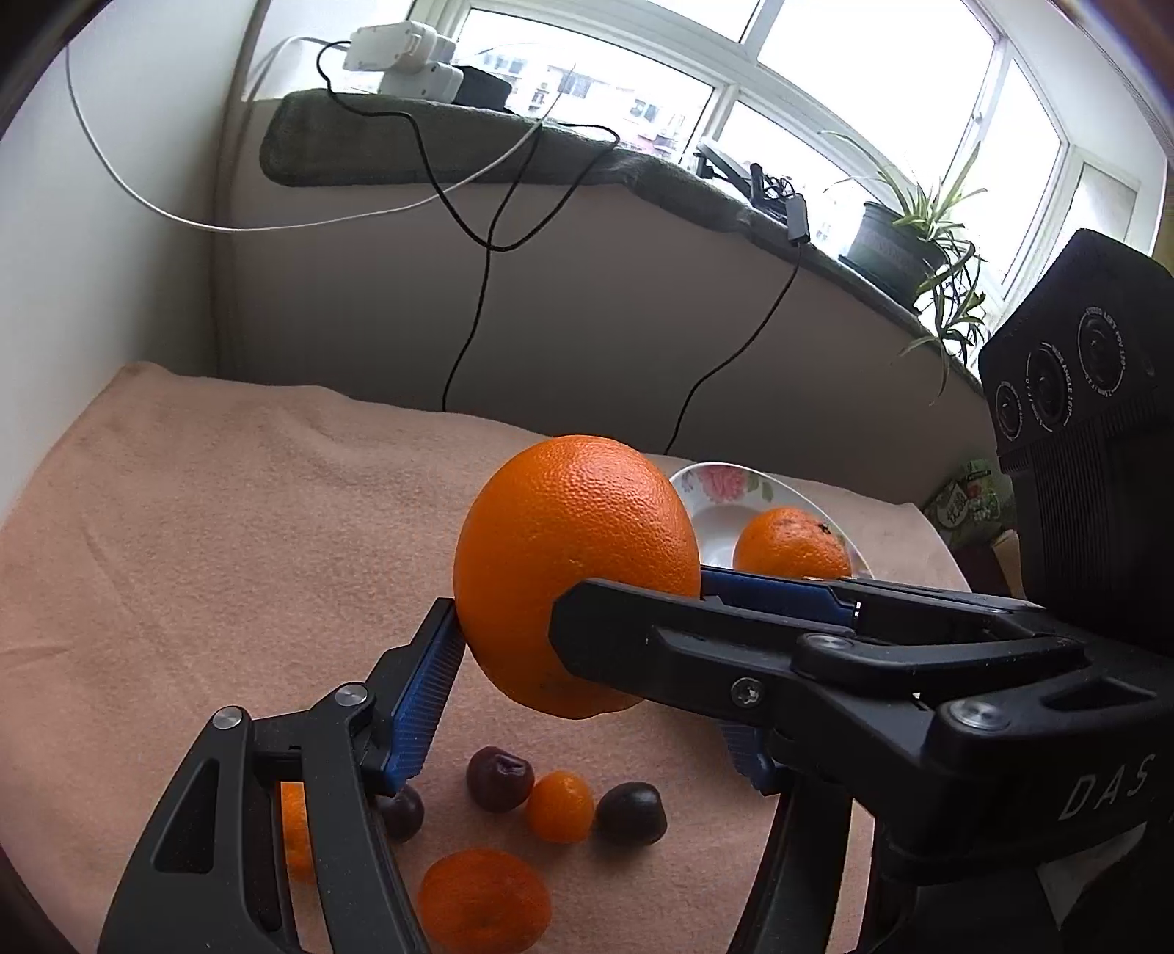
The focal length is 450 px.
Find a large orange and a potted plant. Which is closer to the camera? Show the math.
Large orange: pixel (569, 511), depth ≈ 9.6 cm
Potted plant: pixel (910, 253), depth ≈ 41.1 cm
Depths: 9.6 < 41.1
Answer: large orange
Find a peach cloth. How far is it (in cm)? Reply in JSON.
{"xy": [210, 544], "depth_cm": 15.7}
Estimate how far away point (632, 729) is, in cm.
17.5
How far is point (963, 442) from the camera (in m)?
0.617
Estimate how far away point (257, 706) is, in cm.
12.3
